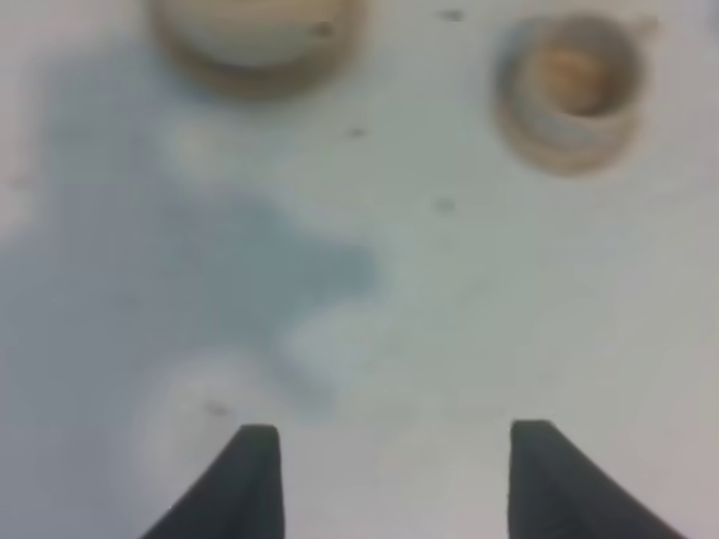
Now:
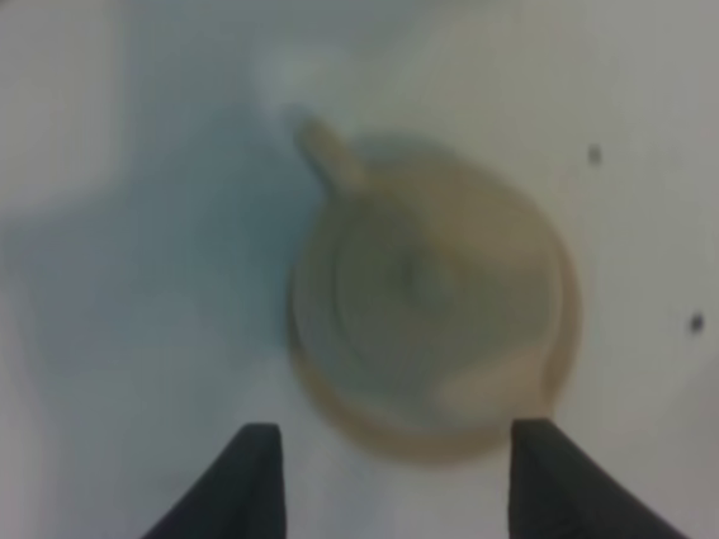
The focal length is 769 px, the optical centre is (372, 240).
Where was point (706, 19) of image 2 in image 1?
out of view
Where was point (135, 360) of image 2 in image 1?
[43, 70]
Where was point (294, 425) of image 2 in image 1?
[170, 112]
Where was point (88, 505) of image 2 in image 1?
[11, 172]
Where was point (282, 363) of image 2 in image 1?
[159, 69]
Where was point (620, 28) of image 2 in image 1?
out of view
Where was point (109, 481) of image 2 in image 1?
[27, 155]
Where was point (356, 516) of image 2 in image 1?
[219, 171]
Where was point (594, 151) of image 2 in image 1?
out of view
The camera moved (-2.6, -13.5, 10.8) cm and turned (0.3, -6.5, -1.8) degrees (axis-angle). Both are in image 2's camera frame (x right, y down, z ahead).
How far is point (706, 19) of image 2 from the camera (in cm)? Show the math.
Match in image 1: out of view, so can't triangulate
Depth ≈ 31.0 cm
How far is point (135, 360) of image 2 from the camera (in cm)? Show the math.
Match in image 1: (43, 70)
Lens distortion: small
Corrected for the turn = (43, 70) rotated by (-0.3, 6.5, 1.8) degrees = (147, 72)
Disparity in y = 72 - 360 = -288 px
Pixels from centre = 72 - 240 = -168 px
Depth = (focal length × move down - pixels from centre × move ahead) / disparity = (769 × (-13.5) - (-168) × 10.8) / (-288) = (-10381.5 - (-1814.4)) / (-288) = -8567.1 / (-288) = 29.7 cm
